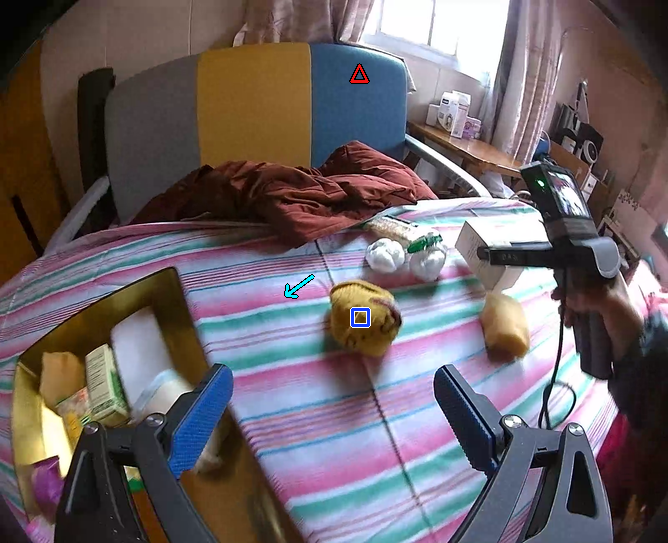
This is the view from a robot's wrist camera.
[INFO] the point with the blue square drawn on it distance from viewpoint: 21 centimetres.
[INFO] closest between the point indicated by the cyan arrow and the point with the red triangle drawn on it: The point indicated by the cyan arrow.
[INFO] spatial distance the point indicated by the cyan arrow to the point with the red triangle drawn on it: 87 centimetres.
